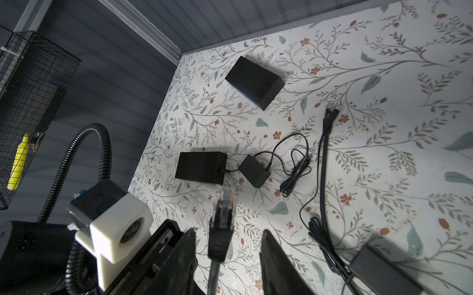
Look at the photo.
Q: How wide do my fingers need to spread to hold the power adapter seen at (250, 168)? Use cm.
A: about 3.5 cm
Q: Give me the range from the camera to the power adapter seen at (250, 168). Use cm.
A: about 30.5 cm
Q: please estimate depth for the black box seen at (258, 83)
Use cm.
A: about 35.1 cm
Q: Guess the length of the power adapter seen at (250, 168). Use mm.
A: about 53 mm
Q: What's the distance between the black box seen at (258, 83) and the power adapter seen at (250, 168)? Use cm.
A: about 17.1 cm
